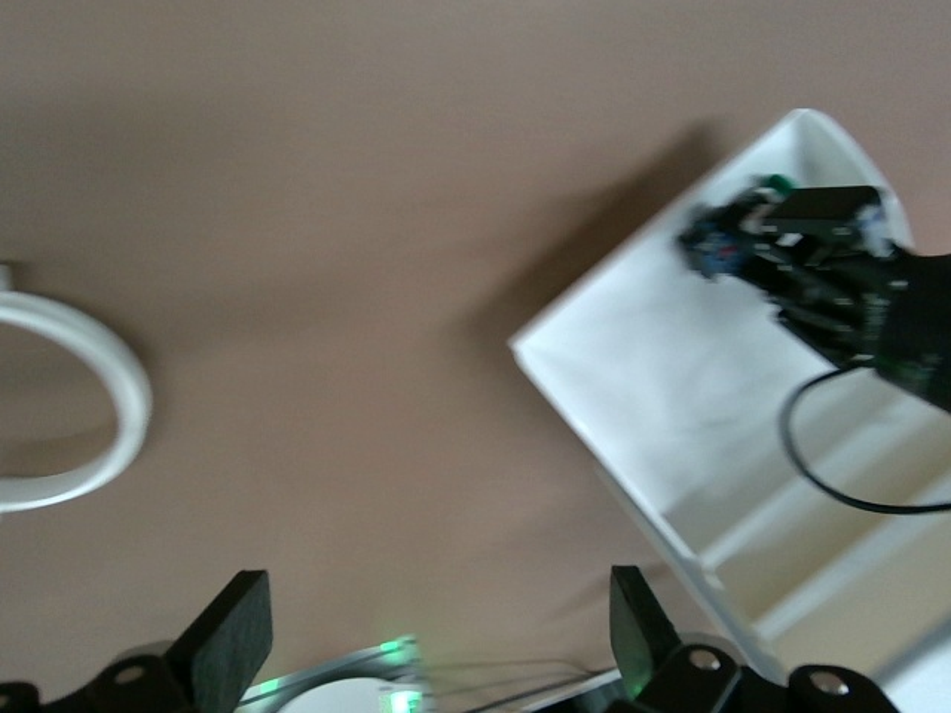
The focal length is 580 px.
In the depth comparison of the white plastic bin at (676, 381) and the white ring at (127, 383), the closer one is the white ring.
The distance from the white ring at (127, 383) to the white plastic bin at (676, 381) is 0.440 m.
